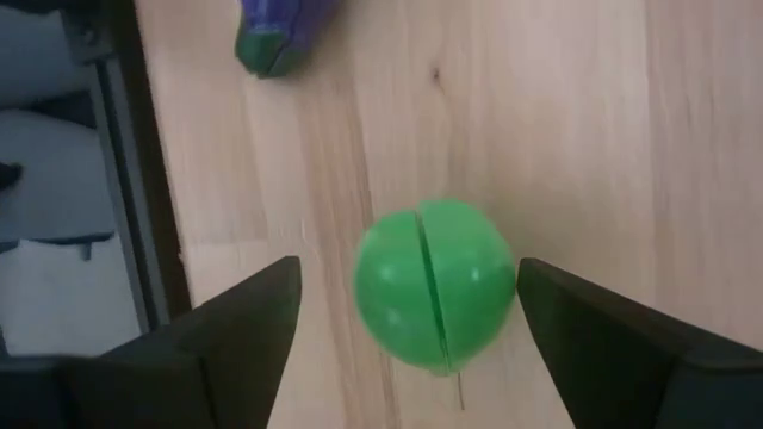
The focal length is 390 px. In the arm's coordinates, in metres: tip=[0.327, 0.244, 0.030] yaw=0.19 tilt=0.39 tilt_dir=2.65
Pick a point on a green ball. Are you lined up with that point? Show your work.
Green ball: at (435, 286)
Going straight down, the gripper lands at: (417, 279)
Gap right in the picture ≈ 0.005 m
Gap up in the picture ≈ -0.001 m
Picture right, in the arm's axes = (cos(yaw), sin(yaw)) = (cos(0.19), sin(0.19)) = (0.982, 0.189)
Picture up, in the arm's axes = (-sin(yaw), cos(yaw)) = (-0.189, 0.982)
Move = gap right × picture right + gap up × picture up = 0.005 × (0.982, 0.189) + (-0.001) × (-0.189, 0.982) = (0.005, 0.000) m
Target = tip + move = (0.327, 0.244) + (0.005, 0.000) = (0.332, 0.244) m
Length of the move = √(0.005² + 0.000²) = 0.005 m
Lined up (within 0.02 m)? 0.005 < 0.02, so yes
